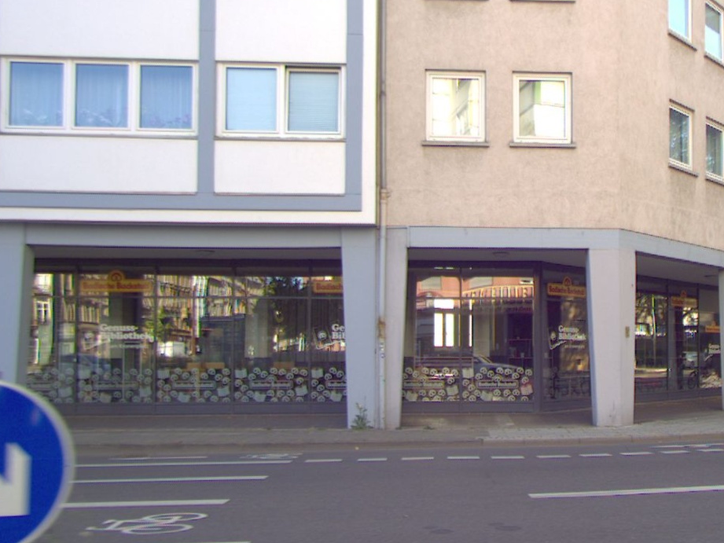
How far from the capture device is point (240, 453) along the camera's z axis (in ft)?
35.4

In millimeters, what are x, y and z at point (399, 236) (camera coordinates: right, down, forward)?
(751, -638, 15066)

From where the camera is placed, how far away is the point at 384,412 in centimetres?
1485

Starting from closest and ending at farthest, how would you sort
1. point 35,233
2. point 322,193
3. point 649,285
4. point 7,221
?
point 322,193
point 7,221
point 35,233
point 649,285

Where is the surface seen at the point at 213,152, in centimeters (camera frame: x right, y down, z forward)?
(-264, -209, 1509)

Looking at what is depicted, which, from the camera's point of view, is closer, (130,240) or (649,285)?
(130,240)

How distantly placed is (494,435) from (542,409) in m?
3.77

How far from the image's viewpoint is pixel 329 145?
1492 cm

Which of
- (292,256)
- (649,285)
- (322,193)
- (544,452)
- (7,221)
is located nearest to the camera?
(544,452)

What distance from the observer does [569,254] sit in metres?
18.5

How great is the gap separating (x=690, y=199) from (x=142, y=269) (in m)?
12.4

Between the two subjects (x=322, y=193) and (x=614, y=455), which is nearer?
(x=614, y=455)

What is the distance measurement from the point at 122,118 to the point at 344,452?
809 cm

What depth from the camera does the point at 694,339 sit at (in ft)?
73.3

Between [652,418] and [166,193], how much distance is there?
974 centimetres

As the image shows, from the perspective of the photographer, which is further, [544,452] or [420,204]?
[420,204]

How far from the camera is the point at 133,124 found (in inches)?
601

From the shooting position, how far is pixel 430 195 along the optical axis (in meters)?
15.0

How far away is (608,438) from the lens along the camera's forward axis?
447 inches

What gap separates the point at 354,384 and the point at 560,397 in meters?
5.86

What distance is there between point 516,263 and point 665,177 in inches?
208

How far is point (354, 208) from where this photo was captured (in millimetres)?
14781

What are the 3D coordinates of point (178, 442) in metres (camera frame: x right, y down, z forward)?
(-2.79, 2.55, 12.53)
